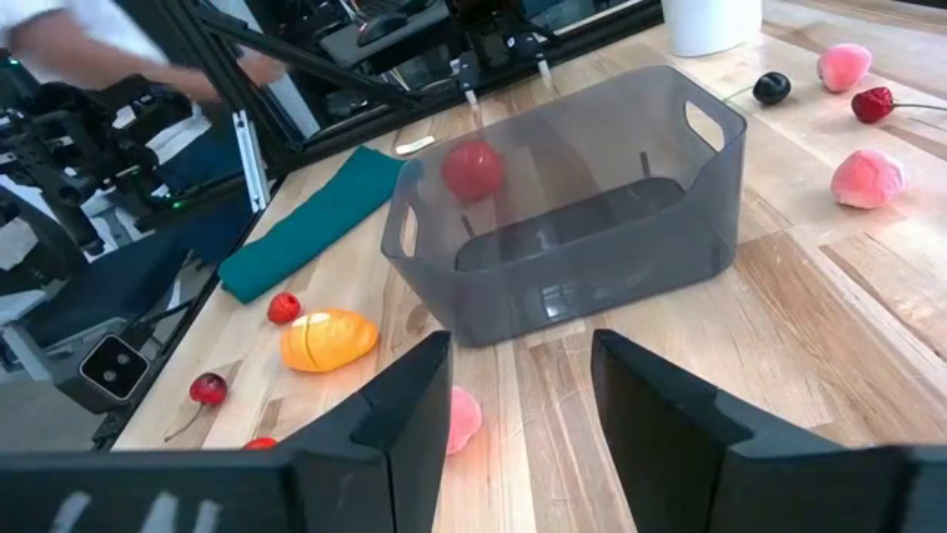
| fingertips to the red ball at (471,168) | 28 cm |
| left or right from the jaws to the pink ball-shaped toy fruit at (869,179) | Right |
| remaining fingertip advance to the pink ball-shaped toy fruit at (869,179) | 16 cm |
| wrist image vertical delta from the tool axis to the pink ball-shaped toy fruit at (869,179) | Up 1 cm |
